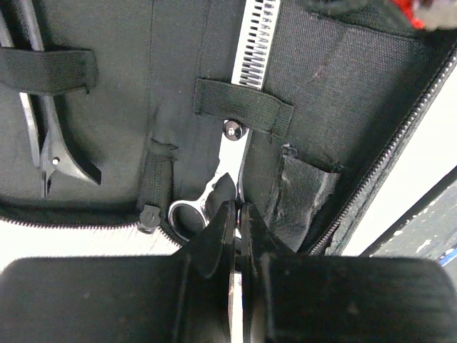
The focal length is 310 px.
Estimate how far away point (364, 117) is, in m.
0.133
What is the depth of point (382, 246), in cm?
22.4
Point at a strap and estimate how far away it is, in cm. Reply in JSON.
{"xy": [41, 73], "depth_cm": 11.0}
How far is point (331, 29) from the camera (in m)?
0.116
